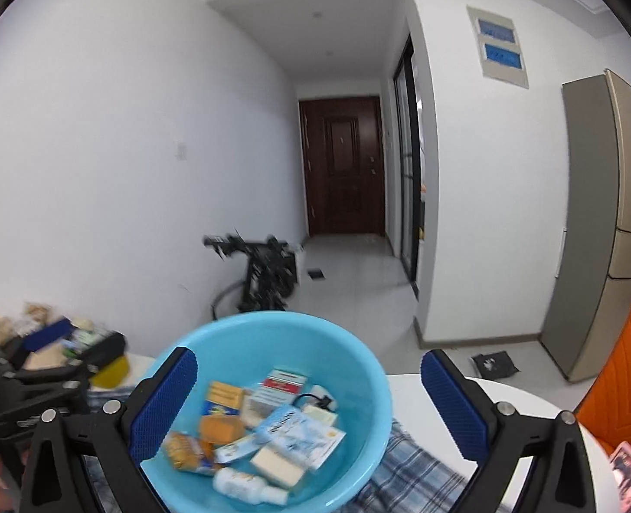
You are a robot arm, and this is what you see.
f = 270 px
**What's the as-the-crow-flies distance from the spot at column 409, row 307 to the spot at column 437, row 219? I need it in metres. Use a full sentence.**
The distance of the spot at column 409, row 307 from the spot at column 437, row 219 is about 0.91 meters.

**From where the camera is, is the spot at column 409, row 307 the more distant one compared to the spot at column 201, row 437? Yes or no?**
Yes.

**Report the depth value at the spot at column 509, row 292. I need it in metres. Use a full sentence.**
From where the picture was taken, the spot at column 509, row 292 is about 1.26 meters away.

**Which sits closer to the camera, the spot at column 391, row 154 or the spot at column 418, row 449, in this frame? Use a full sentence.**
Looking at the spot at column 391, row 154 and the spot at column 418, row 449, the camera sits closer to the spot at column 418, row 449.

**At what distance from the camera does the spot at column 437, row 219 appear? I need it in metres. Use a full sentence.**
The camera is separated from the spot at column 437, row 219 by 1.22 meters.

**How much distance separates the camera from the spot at column 452, row 272? I need it in metres. Use a full sentence.**
Relative to the camera, the spot at column 452, row 272 sits at a depth of 1.29 meters.

**what is distance between the spot at column 201, row 437 and the spot at column 509, row 292
I need it in metres. Use a full sentence.**
The direct distance between the spot at column 201, row 437 and the spot at column 509, row 292 works out to 1.63 meters.

